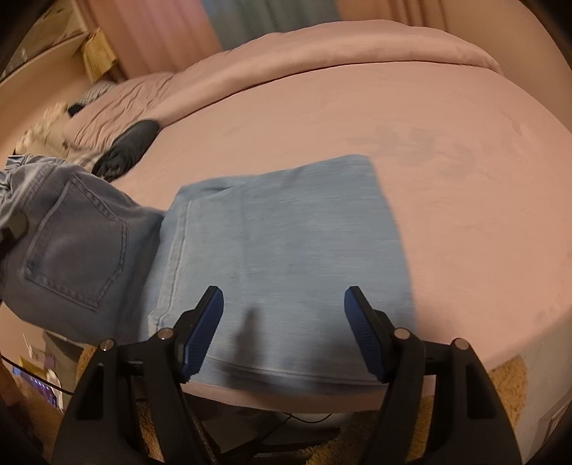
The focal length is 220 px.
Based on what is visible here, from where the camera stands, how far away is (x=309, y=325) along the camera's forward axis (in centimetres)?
13.3

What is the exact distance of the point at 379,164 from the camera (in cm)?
19.8

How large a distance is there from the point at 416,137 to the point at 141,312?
1.156 ft

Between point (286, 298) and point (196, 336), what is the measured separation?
8.3 centimetres

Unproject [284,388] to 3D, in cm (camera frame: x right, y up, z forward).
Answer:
(-0.2, -9.9, 11.6)

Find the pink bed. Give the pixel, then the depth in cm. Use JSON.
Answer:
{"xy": [447, 179], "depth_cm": 16.3}

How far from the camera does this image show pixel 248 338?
5.47 inches

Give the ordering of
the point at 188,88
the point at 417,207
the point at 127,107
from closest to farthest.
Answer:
the point at 417,207 < the point at 188,88 < the point at 127,107

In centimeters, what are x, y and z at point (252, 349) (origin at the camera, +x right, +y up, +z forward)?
(-2.4, -7.8, 13.4)

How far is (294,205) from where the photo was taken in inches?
7.34

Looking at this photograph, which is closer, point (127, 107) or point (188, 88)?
point (188, 88)

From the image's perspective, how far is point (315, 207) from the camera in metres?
0.18

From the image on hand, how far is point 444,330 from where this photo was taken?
0.10m

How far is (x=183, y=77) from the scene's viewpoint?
83.2cm

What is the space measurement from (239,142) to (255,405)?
33.9 centimetres

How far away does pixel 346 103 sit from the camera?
11.91 inches

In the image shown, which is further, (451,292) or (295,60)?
(295,60)

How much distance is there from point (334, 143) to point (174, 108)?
601 millimetres
